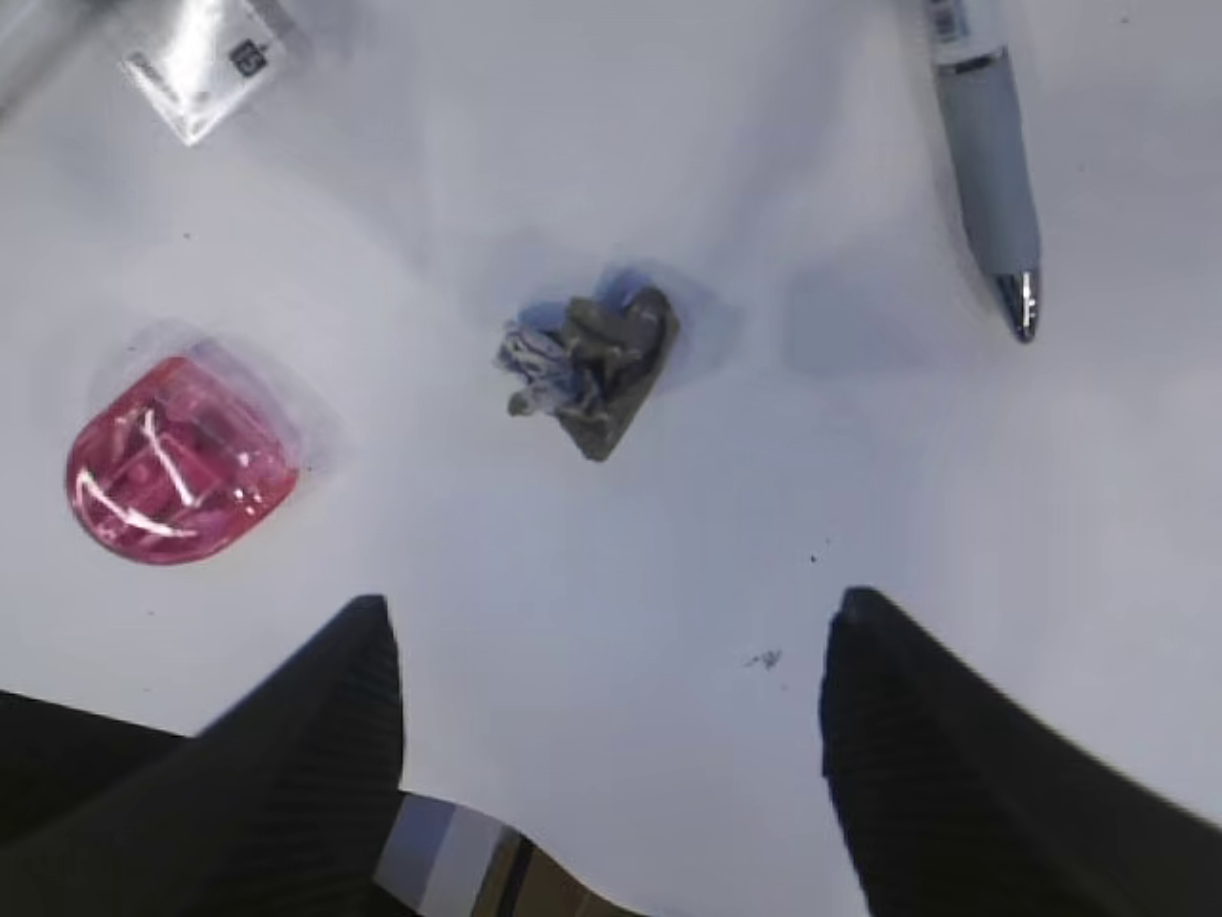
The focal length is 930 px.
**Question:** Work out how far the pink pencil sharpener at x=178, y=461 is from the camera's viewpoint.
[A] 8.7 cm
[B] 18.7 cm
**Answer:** [B]

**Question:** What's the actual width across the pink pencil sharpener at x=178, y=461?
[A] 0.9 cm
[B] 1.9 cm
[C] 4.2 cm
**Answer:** [C]

